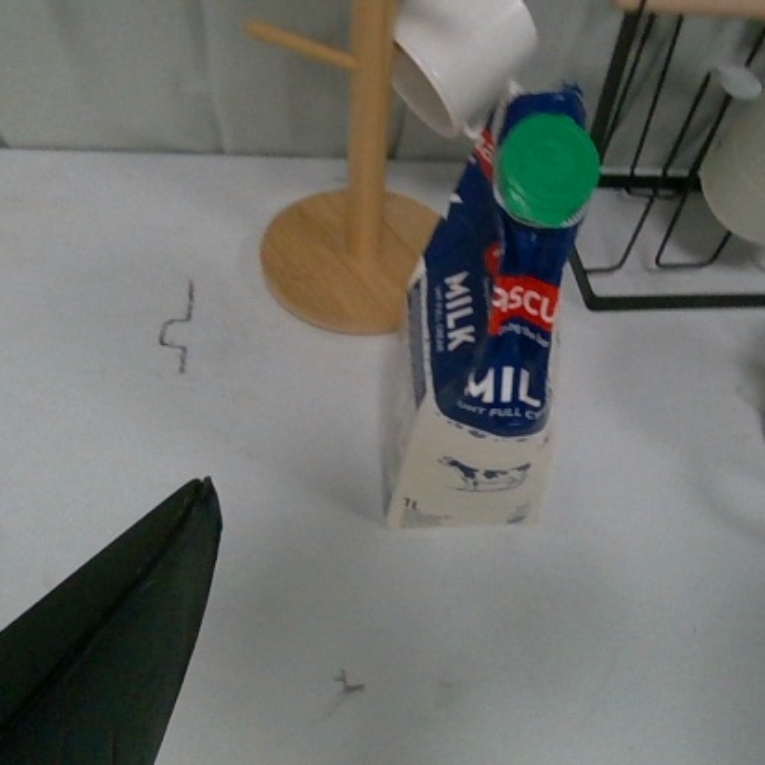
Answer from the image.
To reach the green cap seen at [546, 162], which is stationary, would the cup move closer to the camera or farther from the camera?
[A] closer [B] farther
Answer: [A] closer
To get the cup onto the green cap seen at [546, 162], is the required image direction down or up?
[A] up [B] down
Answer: [B] down
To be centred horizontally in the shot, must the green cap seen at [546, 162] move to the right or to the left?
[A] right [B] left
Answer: [B] left
